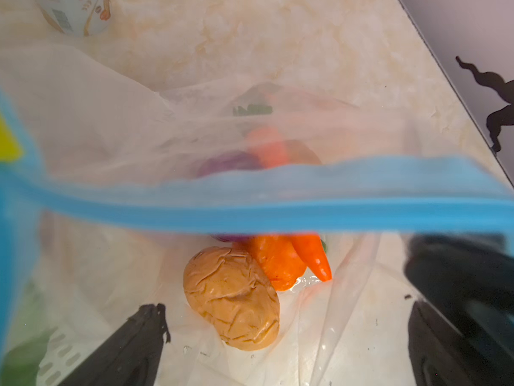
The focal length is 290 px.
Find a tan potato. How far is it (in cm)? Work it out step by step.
Pixel: (231, 294)
Endpoints: (195, 255), (275, 338)
Apparent size = sqrt((275 - 195)^2 + (338 - 255)^2) = 115 px
True size: about 8.3 cm
Distance from the camera = focal length * true size / apparent size = 290 * 8.3 / 115 = 20.9 cm
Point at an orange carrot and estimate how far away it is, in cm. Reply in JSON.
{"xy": [319, 263], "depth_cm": 25.6}
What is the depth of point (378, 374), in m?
0.320
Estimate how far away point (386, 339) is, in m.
0.335
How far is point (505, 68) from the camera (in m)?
0.480
